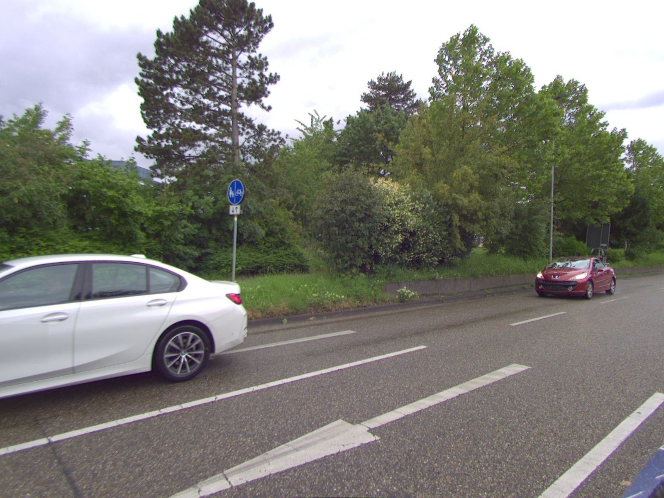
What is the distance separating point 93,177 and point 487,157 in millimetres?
12562

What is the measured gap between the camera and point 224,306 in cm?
521

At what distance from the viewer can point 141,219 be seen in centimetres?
1310

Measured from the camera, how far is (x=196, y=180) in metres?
18.6

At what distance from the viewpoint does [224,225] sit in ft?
60.6

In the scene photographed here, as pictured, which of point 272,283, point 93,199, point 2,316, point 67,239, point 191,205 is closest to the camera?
point 2,316

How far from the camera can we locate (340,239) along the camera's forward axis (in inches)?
460

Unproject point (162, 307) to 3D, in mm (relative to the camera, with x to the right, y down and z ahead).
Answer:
(-1921, 638, 4732)

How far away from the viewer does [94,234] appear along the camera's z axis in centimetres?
1277

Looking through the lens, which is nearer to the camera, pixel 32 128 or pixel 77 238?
pixel 77 238

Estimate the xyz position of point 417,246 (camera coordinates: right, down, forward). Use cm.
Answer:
(284, -7, 1348)

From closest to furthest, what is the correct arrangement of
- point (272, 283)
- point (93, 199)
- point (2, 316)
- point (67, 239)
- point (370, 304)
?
point (2, 316), point (272, 283), point (370, 304), point (67, 239), point (93, 199)

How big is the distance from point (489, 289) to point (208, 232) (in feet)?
42.1

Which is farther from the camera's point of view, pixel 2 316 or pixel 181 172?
pixel 181 172

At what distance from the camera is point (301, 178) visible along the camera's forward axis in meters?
30.6

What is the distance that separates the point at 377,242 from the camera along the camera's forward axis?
1250 cm

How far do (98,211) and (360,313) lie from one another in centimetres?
863

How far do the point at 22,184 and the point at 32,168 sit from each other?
89 centimetres

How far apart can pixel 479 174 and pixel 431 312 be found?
6.00m

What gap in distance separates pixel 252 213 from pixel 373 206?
8.56m

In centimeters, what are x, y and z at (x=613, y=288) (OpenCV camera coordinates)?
(1055, 141, 1517)

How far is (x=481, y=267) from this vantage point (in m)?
15.6
